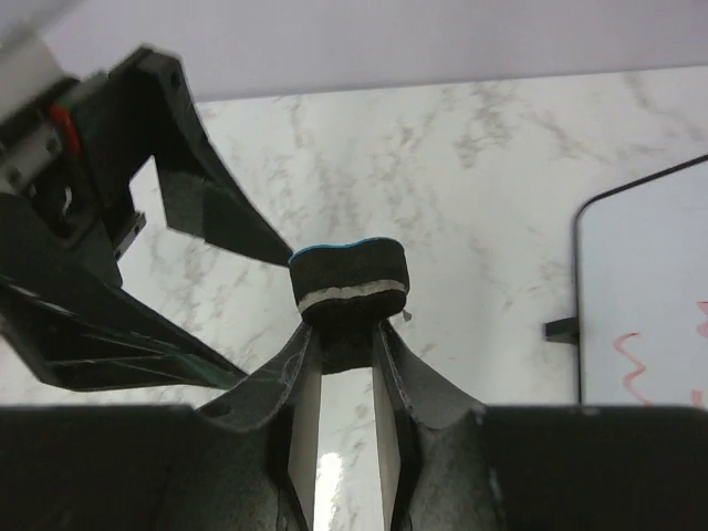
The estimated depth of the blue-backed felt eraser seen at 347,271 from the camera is 134 mm.
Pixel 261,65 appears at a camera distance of 611 mm.
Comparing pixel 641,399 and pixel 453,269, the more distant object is pixel 453,269.
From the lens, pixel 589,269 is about 379 mm away.
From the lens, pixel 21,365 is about 561 mm away.
